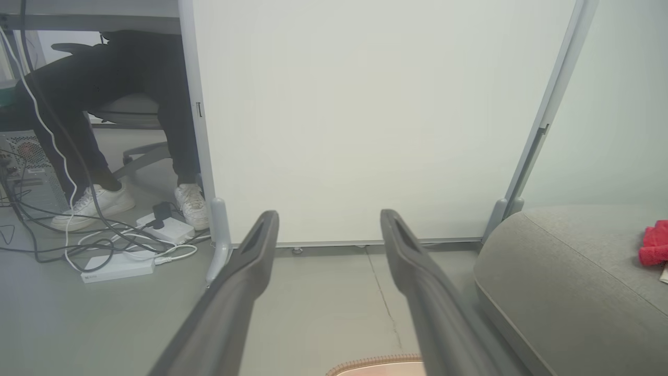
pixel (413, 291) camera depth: 7 centimetres.
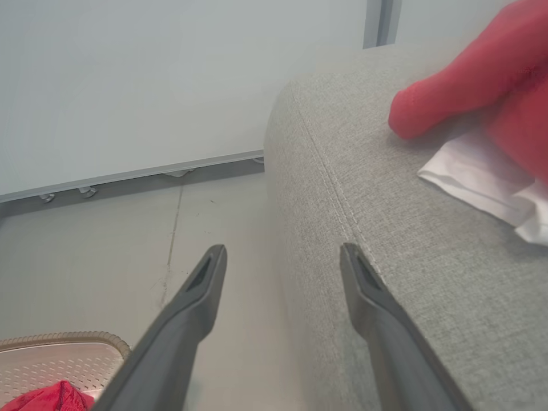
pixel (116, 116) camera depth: 61 centimetres.
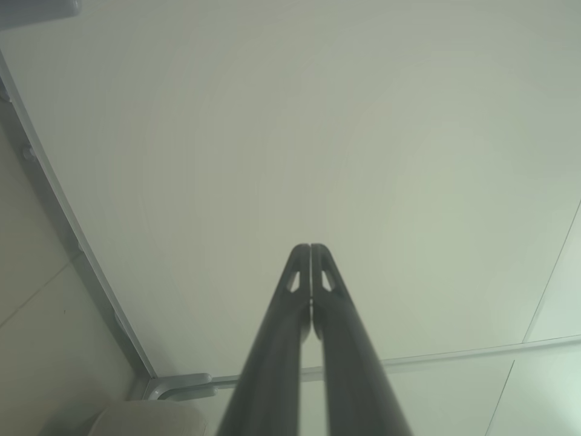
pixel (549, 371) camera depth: 91 centimetres.
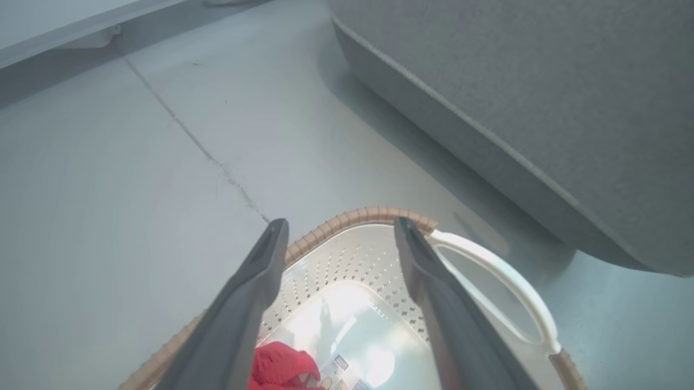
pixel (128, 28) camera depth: 44 centimetres.
